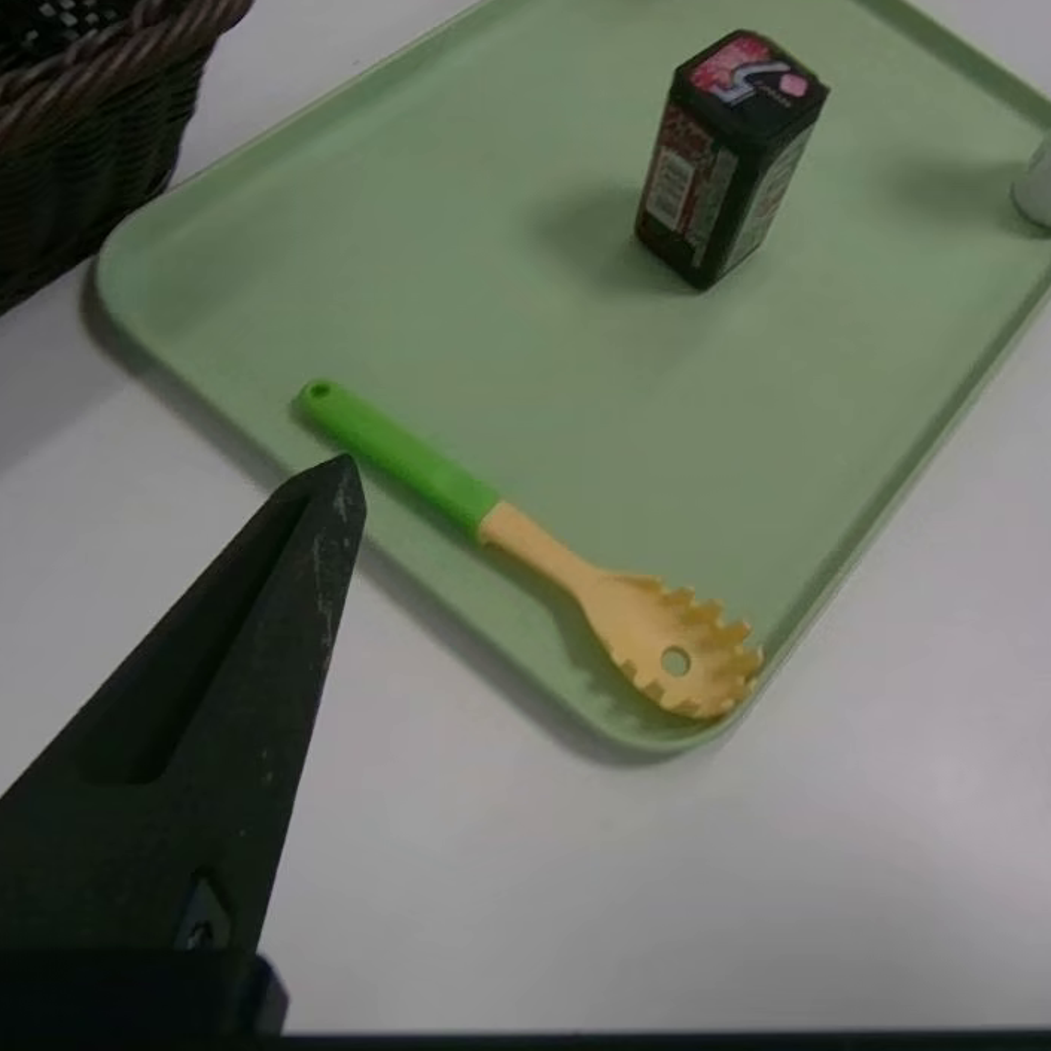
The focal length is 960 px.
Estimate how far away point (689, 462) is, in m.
0.344
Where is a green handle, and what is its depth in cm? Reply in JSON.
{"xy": [359, 427], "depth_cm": 31.3}
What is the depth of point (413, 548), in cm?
31.1
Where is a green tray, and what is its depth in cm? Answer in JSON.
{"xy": [399, 256], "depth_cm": 35.9}
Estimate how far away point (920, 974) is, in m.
0.284
